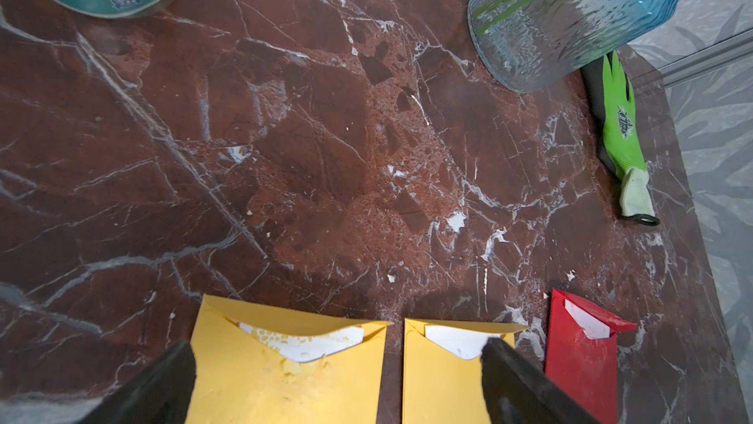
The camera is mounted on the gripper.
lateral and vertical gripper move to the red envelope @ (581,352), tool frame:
right: 22.1 cm; down: 15.2 cm
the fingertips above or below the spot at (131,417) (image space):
above
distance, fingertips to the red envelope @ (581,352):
29.0 cm
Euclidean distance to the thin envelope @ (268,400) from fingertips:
7.8 cm
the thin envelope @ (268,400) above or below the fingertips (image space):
below
